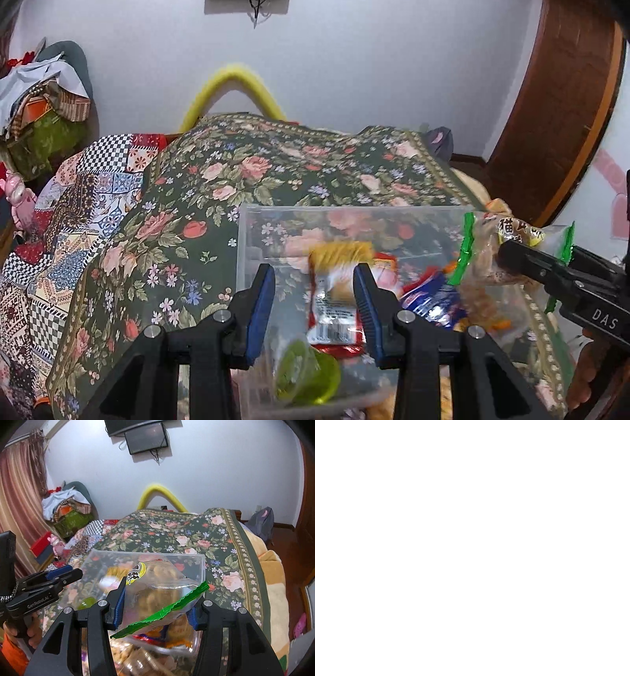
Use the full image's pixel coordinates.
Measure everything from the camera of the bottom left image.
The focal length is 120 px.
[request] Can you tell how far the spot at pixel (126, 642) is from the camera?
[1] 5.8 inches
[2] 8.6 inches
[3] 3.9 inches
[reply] [1]
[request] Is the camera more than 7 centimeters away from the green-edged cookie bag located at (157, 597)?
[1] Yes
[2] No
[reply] [1]
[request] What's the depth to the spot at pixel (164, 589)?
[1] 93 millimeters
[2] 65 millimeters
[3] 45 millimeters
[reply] [1]
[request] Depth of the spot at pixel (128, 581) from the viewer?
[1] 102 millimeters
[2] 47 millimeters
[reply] [1]
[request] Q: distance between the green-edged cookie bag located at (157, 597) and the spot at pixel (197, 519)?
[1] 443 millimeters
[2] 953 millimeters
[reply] [1]
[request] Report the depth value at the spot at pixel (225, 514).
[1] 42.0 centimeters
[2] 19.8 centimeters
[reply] [1]
